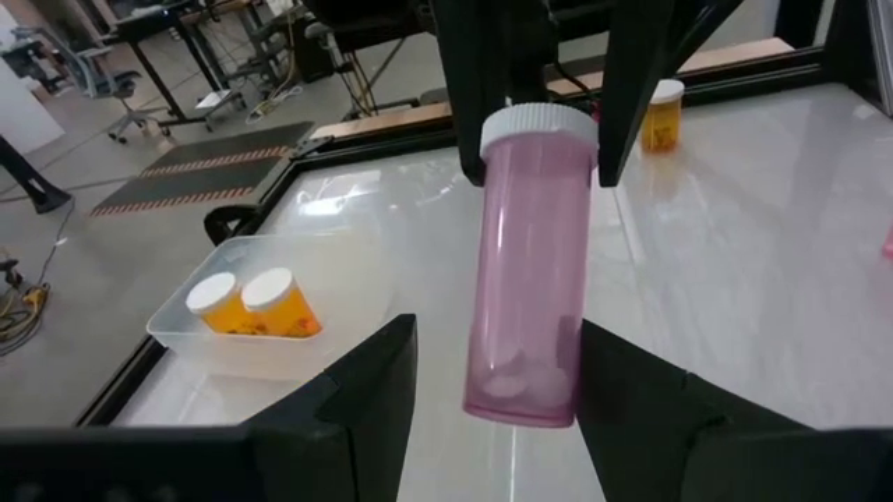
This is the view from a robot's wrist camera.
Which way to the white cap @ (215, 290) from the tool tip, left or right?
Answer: Left for the white cap @ (215, 290).
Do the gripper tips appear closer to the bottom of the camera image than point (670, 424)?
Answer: No.
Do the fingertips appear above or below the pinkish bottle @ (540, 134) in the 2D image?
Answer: The fingertips appear below the pinkish bottle @ (540, 134) in the 2D image.
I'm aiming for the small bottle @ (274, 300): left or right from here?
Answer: The answer is left.
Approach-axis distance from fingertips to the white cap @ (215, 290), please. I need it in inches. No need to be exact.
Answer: Roughly 11 inches.
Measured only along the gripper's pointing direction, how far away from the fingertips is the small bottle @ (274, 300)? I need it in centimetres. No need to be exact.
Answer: That'd be 24 centimetres.
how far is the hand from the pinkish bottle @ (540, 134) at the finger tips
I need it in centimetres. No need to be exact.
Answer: 5 centimetres.
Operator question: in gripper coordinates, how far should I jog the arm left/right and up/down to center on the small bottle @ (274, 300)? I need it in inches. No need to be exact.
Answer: Move 6 inches to the left and 4 inches down.
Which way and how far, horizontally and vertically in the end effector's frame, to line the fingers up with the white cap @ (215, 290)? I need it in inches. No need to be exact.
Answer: The in-plane displacement from the gripper axis to the white cap @ (215, 290) amounts to 9 inches to the left and 4 inches down.
